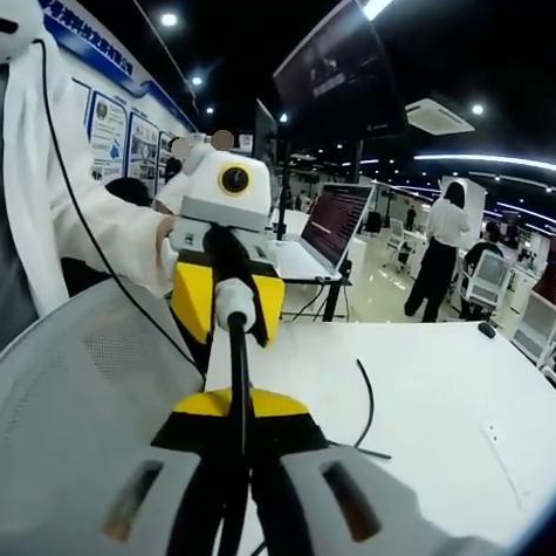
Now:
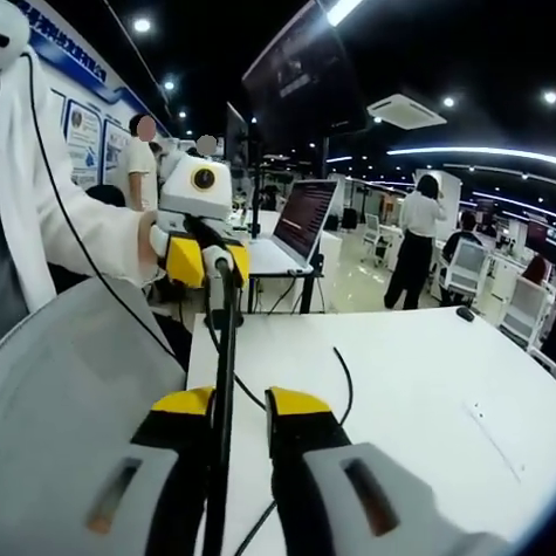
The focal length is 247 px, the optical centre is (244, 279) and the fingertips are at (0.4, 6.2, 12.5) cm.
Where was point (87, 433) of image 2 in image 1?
[98, 440]
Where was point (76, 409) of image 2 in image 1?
[87, 416]
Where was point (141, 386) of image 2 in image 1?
[156, 392]
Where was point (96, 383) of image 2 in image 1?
[110, 389]
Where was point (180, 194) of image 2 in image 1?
[205, 198]
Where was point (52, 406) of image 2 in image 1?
[61, 414]
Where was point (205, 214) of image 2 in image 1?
[235, 224]
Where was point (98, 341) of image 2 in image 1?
[114, 345]
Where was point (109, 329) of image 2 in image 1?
[125, 334]
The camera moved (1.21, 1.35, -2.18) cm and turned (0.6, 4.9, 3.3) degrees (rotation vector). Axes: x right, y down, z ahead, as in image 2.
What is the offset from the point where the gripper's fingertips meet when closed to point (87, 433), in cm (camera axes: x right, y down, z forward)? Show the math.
Match in image 1: (98, 440)
Lens distortion: too large to triangulate
Estimated depth ~ 18.7 cm
Right of the camera ~ -17.1 cm
Down from the camera ~ 16.7 cm
Offset = (right, down, depth) - fingertips = (-17.1, 16.7, 18.7) - (0.4, 6.2, 12.5) = (-17.5, 10.5, 6.2) cm
Would the fingertips close on that exact spot? no
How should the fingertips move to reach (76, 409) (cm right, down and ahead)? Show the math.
Match in image 1: (87, 416)
Lens distortion: too large to triangulate
Estimated depth ~ 19.1 cm
Right of the camera ~ -18.0 cm
Down from the camera ~ 13.8 cm
Offset = (right, down, depth) - fingertips = (-18.0, 13.8, 19.1) - (0.4, 6.2, 12.5) = (-18.4, 7.6, 6.6) cm
Would the fingertips close on that exact spot? no
